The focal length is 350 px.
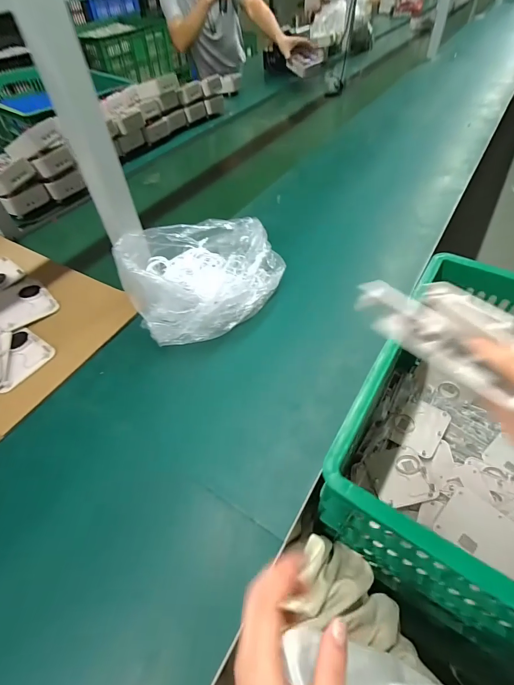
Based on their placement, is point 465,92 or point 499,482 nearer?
point 499,482

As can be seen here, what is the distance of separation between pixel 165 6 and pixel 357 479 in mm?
2092

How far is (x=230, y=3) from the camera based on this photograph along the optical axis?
167.1 centimetres

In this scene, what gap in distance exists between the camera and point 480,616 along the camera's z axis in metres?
0.41

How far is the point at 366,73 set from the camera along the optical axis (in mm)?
2207

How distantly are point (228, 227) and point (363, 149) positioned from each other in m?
0.73

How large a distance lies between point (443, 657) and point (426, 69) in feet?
7.18

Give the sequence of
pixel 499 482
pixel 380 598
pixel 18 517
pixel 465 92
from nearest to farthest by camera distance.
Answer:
pixel 18 517, pixel 380 598, pixel 499 482, pixel 465 92

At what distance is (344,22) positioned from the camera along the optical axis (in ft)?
5.89

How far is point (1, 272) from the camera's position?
27.49 inches

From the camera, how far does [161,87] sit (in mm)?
1113

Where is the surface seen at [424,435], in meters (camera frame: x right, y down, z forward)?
(0.341, 0.190, 0.703)

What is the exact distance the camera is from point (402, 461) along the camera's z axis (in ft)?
2.15

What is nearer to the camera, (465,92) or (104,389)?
(104,389)

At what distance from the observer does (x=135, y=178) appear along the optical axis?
1024mm

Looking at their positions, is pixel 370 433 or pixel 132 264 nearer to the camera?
pixel 132 264

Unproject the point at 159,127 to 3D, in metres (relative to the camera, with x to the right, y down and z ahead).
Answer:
(-0.315, -0.697, 1.119)

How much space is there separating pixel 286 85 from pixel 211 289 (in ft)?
5.05

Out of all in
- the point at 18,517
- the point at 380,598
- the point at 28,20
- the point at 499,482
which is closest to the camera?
the point at 28,20

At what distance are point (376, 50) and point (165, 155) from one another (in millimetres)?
1903

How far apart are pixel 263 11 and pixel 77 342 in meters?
1.81

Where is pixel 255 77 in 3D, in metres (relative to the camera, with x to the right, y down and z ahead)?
(-0.006, -1.287, 1.676)

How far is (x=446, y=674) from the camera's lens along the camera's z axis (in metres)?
0.60
